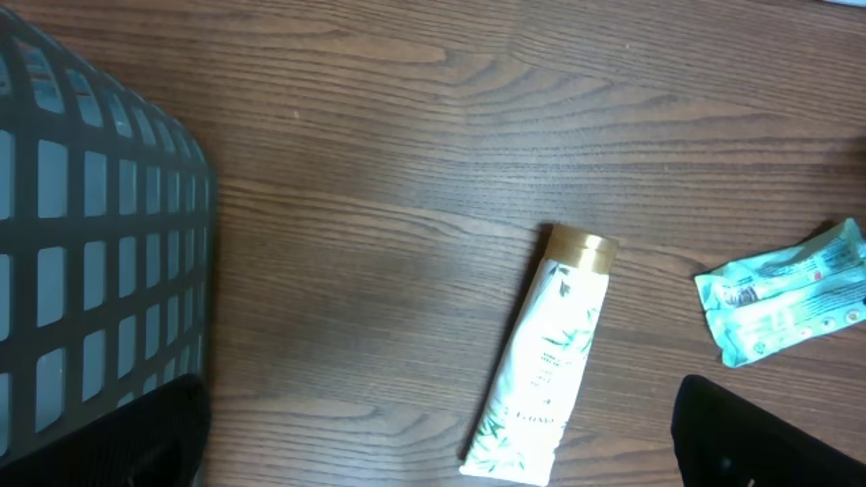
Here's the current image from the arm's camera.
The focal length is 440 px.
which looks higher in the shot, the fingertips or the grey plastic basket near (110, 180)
In the shot, the grey plastic basket near (110, 180) appears higher than the fingertips.
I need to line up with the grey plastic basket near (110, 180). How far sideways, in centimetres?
Laterally, the grey plastic basket near (110, 180) lies away from the gripper tips by 13.2 cm left.
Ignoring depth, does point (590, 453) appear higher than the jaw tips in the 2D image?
No.
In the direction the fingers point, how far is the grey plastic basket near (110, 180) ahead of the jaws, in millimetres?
The forward offset of the grey plastic basket near (110, 180) from the gripper's fingertips along the tool axis is 101 mm.
